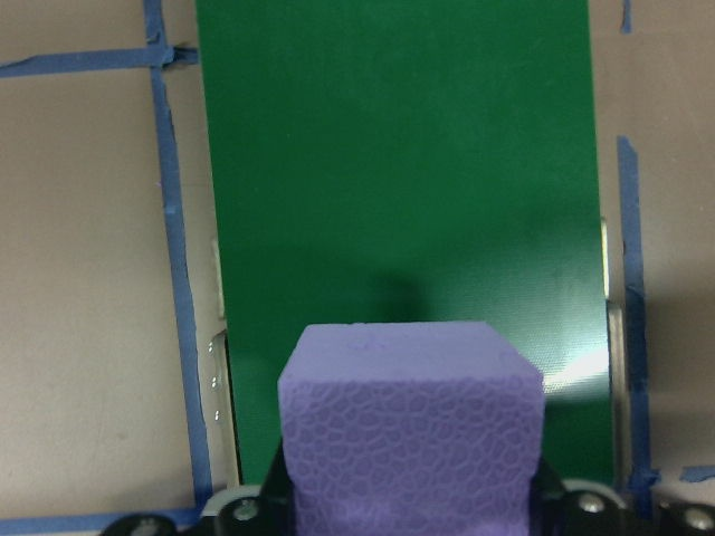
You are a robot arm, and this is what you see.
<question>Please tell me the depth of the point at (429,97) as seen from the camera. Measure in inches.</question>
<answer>The camera is separated from the point at (429,97) by 7.6 in.</answer>
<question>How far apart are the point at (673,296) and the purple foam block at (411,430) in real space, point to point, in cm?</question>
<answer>Measured point to point, the point at (673,296) and the purple foam block at (411,430) are 21.5 cm apart.</answer>
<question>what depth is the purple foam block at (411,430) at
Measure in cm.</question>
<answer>The estimated depth of the purple foam block at (411,430) from the camera is 12.1 cm.</answer>
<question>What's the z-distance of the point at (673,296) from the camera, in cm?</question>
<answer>Relative to the camera, the point at (673,296) sits at a depth of 27.1 cm.</answer>
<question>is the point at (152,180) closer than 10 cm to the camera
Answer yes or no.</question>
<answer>No.</answer>
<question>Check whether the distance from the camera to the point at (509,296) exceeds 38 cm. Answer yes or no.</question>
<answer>No.</answer>
